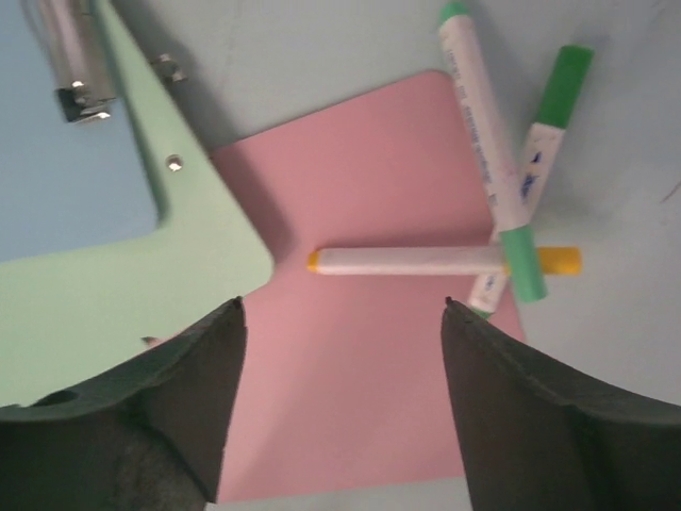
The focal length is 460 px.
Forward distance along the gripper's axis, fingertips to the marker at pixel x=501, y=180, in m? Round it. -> 0.06 m
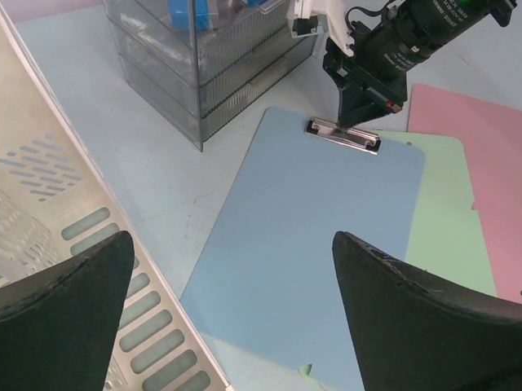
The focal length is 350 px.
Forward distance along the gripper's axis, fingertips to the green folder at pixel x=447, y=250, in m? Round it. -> 0.13 m
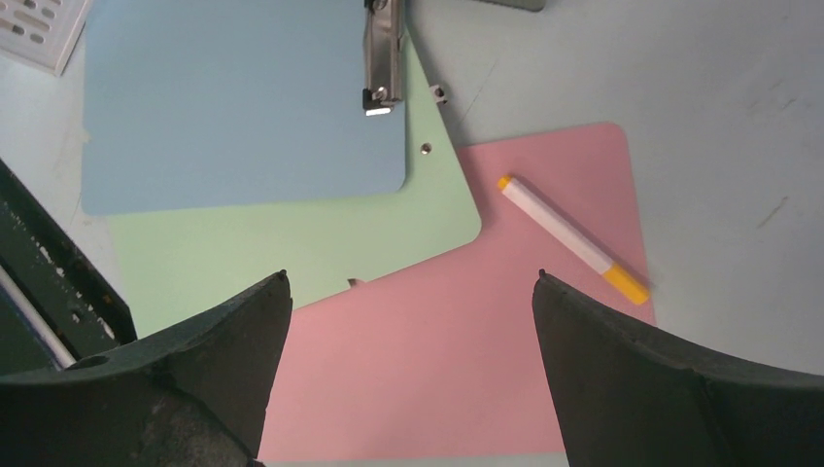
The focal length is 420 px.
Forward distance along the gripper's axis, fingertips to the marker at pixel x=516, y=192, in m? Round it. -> 0.12 m
